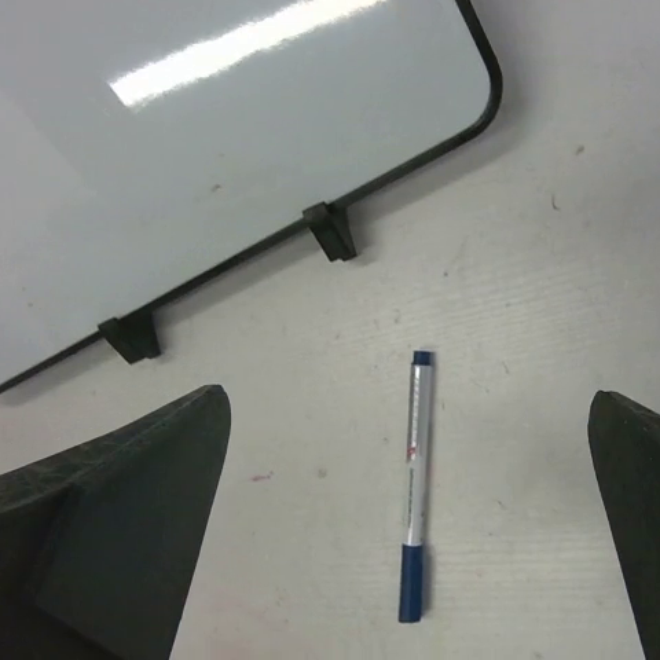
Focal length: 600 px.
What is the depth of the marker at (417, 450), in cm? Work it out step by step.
Real span ≈ 13.9 cm
Endpoints: (410, 622), (422, 350)
Apparent span = √((422 - 410)² + (622 - 350)²) = 272 px
Distance from the camera = focal length × real span / apparent span = 600 × 13.9 / 272 = 30.7 cm
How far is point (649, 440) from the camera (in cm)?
11.1
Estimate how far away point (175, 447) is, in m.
0.115
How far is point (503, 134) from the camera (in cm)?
30.8
